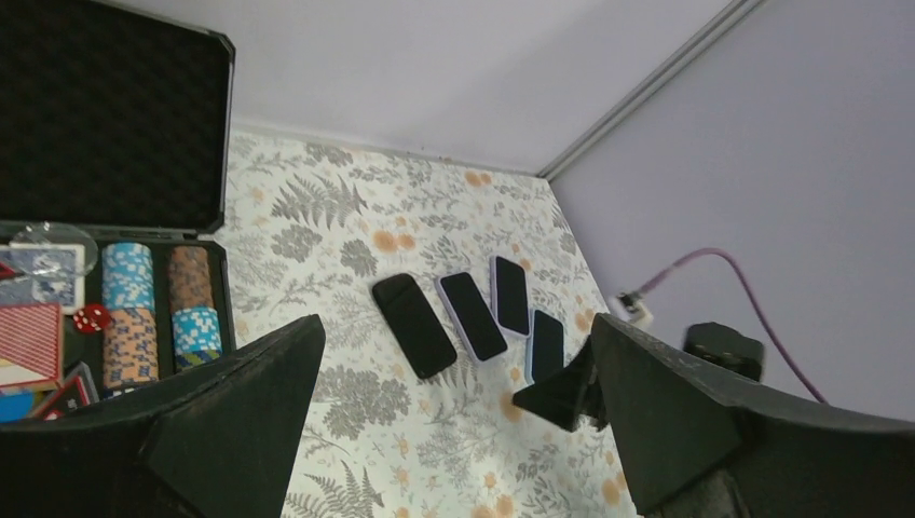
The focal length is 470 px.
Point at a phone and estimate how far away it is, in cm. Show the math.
Pixel: (421, 335)
Edge pixels: (389, 277), (440, 372)
Size in the image = sqrt((440 - 389)^2 + (372 - 277)^2) = 108 px
True size: about 15.3 cm
Depth = focal length * true size / size in the image = 470 * 15.3 / 108 = 66.6 cm
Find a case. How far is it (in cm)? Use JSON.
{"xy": [115, 76], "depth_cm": 43.5}
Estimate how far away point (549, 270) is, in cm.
93.4
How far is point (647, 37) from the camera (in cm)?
81.1
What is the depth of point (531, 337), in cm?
78.7
